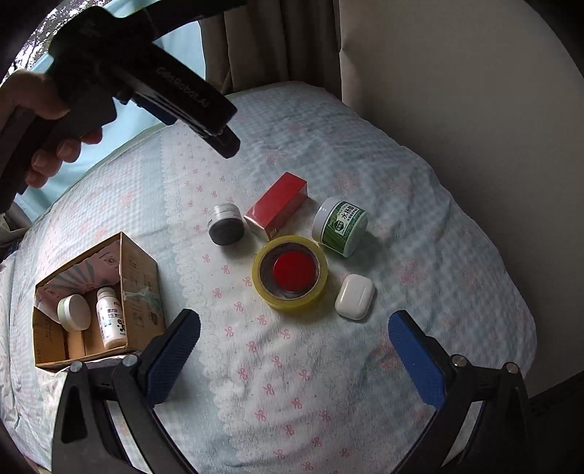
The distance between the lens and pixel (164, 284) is 0.318 m.
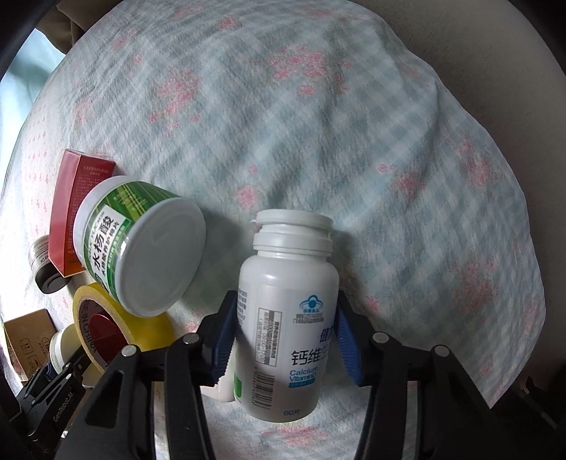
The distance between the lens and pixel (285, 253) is 0.089 m.
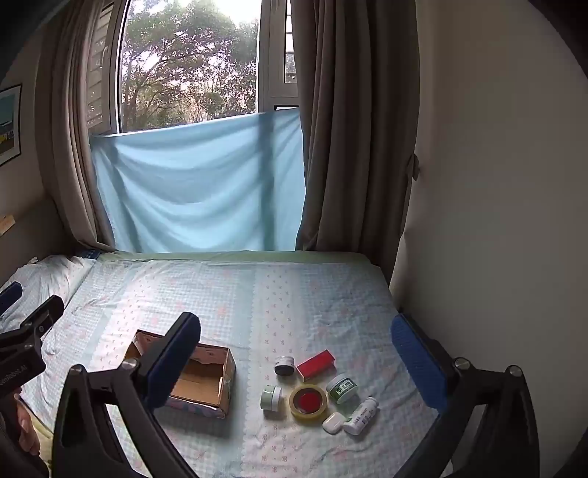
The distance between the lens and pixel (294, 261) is 0.986 m.
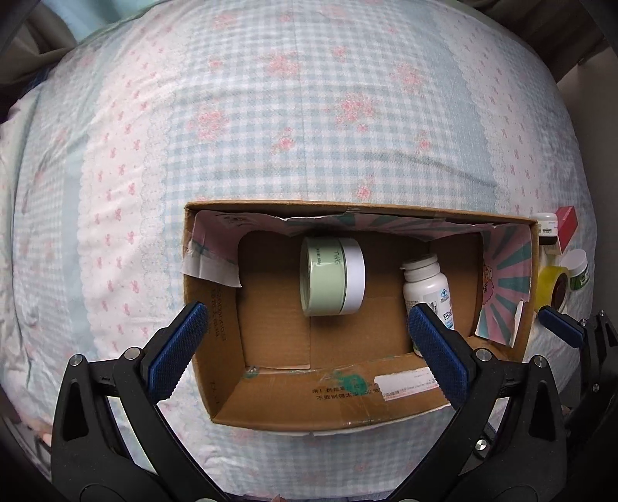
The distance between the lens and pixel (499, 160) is 0.251 m.
